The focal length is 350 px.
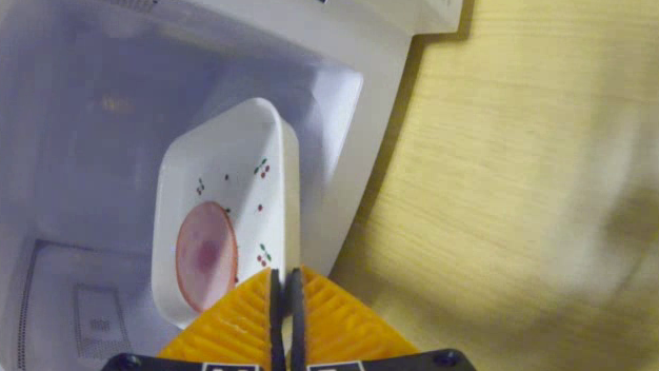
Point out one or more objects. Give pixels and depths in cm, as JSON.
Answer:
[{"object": "white square plate", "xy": [238, 173], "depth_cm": 19.5}]

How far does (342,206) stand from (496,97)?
0.128 meters

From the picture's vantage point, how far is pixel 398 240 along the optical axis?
0.756ft

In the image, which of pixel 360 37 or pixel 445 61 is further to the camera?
pixel 445 61

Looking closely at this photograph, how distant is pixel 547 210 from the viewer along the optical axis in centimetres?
16.0

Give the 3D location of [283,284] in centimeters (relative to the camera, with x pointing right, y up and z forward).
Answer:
(-1.8, -4.9, 14.0)

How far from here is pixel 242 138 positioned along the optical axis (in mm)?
196

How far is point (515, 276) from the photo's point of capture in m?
0.169

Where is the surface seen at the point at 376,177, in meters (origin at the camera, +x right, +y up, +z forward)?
(0.035, 0.006, 0.250)

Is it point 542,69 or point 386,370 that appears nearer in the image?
point 386,370

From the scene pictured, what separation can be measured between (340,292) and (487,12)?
0.214 m

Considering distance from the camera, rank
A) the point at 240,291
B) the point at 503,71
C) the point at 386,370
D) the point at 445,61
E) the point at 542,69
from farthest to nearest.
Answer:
the point at 445,61 > the point at 503,71 > the point at 542,69 > the point at 240,291 > the point at 386,370

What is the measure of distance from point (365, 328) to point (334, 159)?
12.2 centimetres

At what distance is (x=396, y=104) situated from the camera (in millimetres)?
242

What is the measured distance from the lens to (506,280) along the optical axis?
17.2 cm

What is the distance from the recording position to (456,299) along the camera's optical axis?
192 mm

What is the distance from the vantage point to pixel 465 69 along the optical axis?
7.97 inches

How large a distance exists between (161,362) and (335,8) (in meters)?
0.184
